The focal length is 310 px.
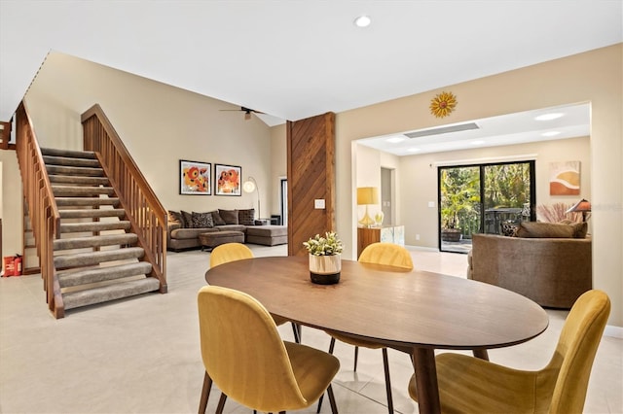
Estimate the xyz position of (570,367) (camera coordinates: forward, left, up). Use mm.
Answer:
(794, -666, -413)

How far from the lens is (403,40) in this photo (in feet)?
7.70

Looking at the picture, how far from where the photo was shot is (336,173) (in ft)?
13.5

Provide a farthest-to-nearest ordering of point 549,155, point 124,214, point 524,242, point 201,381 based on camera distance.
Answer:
1. point 549,155
2. point 124,214
3. point 524,242
4. point 201,381

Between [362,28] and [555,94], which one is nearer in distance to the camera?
[362,28]

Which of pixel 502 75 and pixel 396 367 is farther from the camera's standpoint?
pixel 502 75

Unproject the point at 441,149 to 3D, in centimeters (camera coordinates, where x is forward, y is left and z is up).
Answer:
(661, -278, 124)

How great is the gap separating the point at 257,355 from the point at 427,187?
269 inches

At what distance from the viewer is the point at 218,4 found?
76.0 inches

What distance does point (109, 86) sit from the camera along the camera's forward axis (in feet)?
22.3

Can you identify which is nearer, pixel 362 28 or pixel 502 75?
pixel 362 28

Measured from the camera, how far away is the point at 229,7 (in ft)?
6.43

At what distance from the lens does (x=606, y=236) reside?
8.22 ft

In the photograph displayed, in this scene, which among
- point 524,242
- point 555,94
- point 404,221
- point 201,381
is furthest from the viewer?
point 404,221

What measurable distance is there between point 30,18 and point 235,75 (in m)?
1.47

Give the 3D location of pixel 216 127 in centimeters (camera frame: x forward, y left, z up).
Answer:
(880, 270, 225)

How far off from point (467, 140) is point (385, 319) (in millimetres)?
5509

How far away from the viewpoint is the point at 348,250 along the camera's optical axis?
4.05 meters

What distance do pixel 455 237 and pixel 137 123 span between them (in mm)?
7710

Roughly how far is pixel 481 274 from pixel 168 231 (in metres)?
6.19

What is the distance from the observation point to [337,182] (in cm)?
413

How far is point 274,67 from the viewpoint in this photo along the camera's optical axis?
2.83m

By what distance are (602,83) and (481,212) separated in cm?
441
